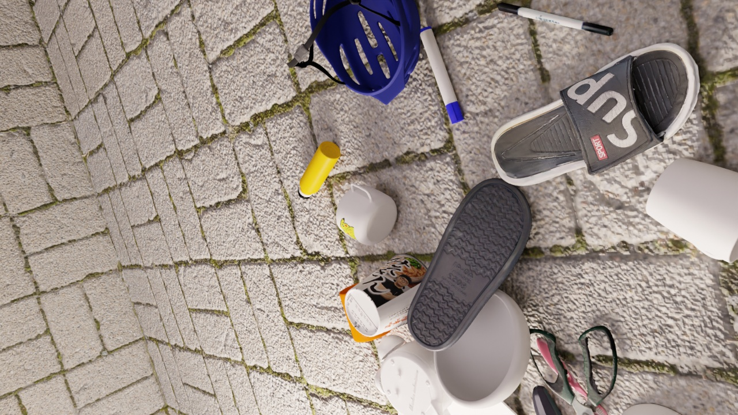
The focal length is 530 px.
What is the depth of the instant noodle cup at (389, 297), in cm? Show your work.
Edge pixels: (347, 320), (426, 268)
Actual size ≈ 16.3 cm
Apparent size = √((426 - 347)² + (320 - 268)²) = 95 px
Distance from the camera = focal length × actual size / apparent size = 530 × 16.3 / 95 = 90.9 cm
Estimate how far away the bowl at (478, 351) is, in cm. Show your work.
Edge pixels: (524, 316), (447, 394)
Actual size ≈ 16.3 cm
Apparent size = √((524 - 447)² + (394 - 316)²) = 110 px
Distance from the camera = focal length × actual size / apparent size = 530 × 16.3 / 110 = 78.5 cm
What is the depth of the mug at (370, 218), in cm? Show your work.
Edge pixels: (339, 200), (392, 230)
Actual size ≈ 10.4 cm
Apparent size = √((392 - 339)² + (230 - 200)²) = 61 px
Distance from the camera = focal length × actual size / apparent size = 530 × 10.4 / 61 = 90.4 cm
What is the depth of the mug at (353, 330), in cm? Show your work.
Edge pixels: (340, 290), (374, 340)
Actual size ≈ 11.6 cm
Apparent size = √((374 - 340)² + (340 - 290)²) = 60 px
Distance from the camera = focal length × actual size / apparent size = 530 × 11.6 / 60 = 102.5 cm
